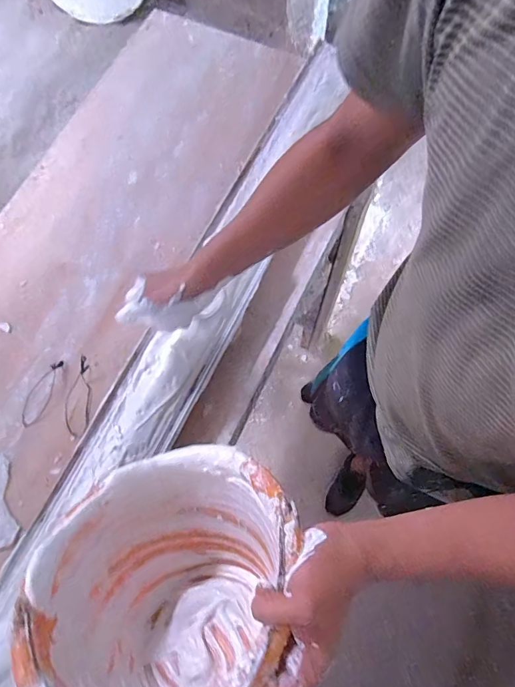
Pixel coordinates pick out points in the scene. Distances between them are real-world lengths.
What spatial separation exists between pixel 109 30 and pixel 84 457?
8.372 feet

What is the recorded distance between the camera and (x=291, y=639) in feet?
0.89

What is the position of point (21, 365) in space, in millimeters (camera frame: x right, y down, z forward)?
(-410, 43, 716)

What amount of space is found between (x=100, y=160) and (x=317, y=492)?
3.697 feet

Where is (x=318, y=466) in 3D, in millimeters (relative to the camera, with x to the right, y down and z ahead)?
(215, 439, 1389)

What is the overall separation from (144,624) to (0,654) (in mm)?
241

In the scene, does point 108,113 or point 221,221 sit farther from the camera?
point 108,113

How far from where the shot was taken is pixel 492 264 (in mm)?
265

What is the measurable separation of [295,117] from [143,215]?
1.140 feet

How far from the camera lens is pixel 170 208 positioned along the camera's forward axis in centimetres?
85.6

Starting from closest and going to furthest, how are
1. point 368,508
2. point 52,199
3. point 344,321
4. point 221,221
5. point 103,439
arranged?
point 103,439
point 221,221
point 52,199
point 368,508
point 344,321

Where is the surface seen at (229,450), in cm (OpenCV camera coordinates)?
(-3.0, 11.8, 42.9)

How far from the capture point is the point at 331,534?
31.6 centimetres

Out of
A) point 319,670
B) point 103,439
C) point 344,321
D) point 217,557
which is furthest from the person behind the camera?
point 344,321

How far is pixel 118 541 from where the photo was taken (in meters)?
0.43

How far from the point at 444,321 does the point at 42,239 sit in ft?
2.56

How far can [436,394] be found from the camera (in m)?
0.36

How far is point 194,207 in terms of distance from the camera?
85.7cm

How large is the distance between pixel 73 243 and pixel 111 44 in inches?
82.42

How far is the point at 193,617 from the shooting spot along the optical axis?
1.429 feet

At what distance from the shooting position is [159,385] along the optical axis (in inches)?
24.91

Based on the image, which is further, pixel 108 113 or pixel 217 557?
pixel 108 113

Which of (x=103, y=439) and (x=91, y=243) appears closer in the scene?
(x=103, y=439)
